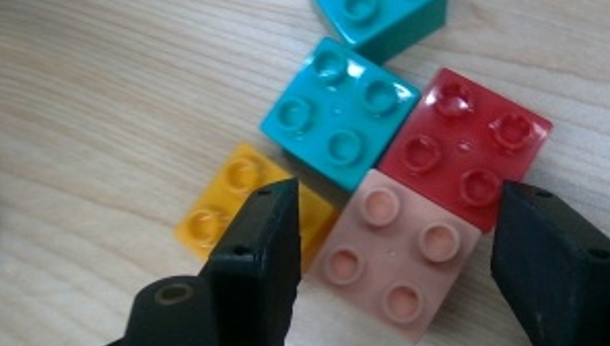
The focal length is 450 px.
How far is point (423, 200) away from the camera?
0.352 feet

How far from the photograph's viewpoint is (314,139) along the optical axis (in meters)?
0.12

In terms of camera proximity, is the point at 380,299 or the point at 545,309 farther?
the point at 380,299

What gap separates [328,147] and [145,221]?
0.07 m

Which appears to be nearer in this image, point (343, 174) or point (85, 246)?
point (343, 174)

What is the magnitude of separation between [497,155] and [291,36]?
7.7 cm

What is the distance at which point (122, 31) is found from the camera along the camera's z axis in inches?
6.46

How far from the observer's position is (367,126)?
11.5 centimetres

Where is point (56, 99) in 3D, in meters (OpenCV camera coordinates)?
(-0.084, -0.025, 0.165)

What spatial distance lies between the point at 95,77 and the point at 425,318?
0.13 meters

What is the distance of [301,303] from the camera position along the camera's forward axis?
5.05 inches

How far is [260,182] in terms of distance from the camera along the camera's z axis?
0.386ft

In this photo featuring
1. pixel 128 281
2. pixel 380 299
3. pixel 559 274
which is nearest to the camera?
pixel 559 274

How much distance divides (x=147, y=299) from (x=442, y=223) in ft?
0.22

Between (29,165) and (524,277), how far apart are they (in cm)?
15.8

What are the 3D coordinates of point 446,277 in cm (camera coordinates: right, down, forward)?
(3.4, 2.5, 10.2)

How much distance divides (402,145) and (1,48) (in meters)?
0.15

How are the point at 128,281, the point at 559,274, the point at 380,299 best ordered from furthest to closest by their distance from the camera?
1. the point at 128,281
2. the point at 380,299
3. the point at 559,274

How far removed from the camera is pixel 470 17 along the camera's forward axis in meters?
0.13

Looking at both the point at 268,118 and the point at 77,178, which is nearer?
the point at 268,118

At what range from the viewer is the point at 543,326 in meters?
0.07

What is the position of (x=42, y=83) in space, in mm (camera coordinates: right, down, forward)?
(-91, -31, 168)

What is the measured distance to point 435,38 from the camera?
0.443 ft
